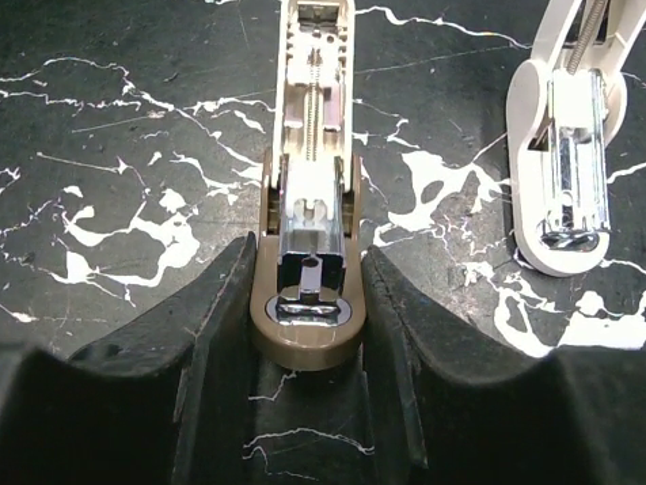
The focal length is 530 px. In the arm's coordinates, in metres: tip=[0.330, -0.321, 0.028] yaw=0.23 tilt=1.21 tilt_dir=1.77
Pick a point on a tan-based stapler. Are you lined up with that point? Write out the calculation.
Tan-based stapler: at (310, 188)
Going straight down, the gripper lands at: (309, 258)
Offset right in the picture ≈ -0.002 m
Offset up in the picture ≈ 0.013 m
Picture right, in the arm's axes = (cos(yaw), sin(yaw)) = (cos(0.23), sin(0.23)) = (0.974, 0.228)
Picture up, in the arm's axes = (-sin(yaw), cos(yaw)) = (-0.228, 0.974)
Move = offset right * picture right + offset up * picture up = -0.002 * (0.974, 0.228) + 0.013 * (-0.228, 0.974) = (-0.005, 0.012) m
Goal = tip + move = (0.330, -0.321) + (-0.005, 0.012) = (0.325, -0.309) m
Distance to move = sqrt((-0.005)^2 + 0.012^2) = 0.013 m
Lined up (within 0.02 m)? 0.013 < 0.02, so yes
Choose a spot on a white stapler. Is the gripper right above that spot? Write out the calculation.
White stapler: at (573, 120)
Going straight down, the gripper lands at: (309, 258)
Offset right in the picture ≈ 0.079 m
Offset up in the picture ≈ 0.042 m
Picture right, in the arm's axes = (cos(yaw), sin(yaw)) = (cos(0.23), sin(0.23)) = (0.974, 0.228)
Picture up, in the arm's axes = (-sin(yaw), cos(yaw)) = (-0.228, 0.974)
Move = offset right * picture right + offset up * picture up = 0.079 * (0.974, 0.228) + 0.042 * (-0.228, 0.974) = (0.067, 0.059) m
Goal = tip + move = (0.330, -0.321) + (0.067, 0.059) = (0.397, -0.262) m
Distance to move = sqrt(0.067^2 + 0.059^2) = 0.089 m
Lined up (within 0.02 m)? 0.089 >= 0.02, so no
